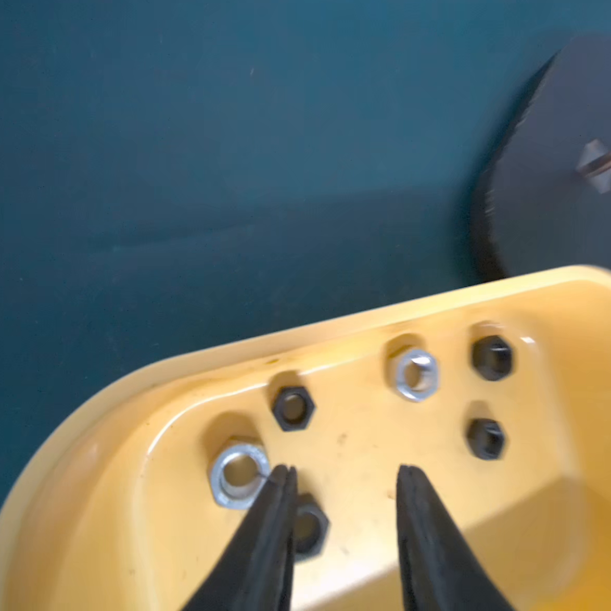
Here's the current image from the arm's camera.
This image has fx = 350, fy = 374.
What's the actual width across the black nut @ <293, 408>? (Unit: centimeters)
Approximately 1.9 cm.
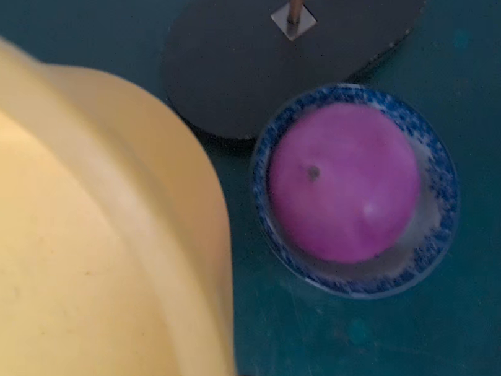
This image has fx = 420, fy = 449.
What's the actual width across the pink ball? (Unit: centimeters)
Approximately 8.0 cm.
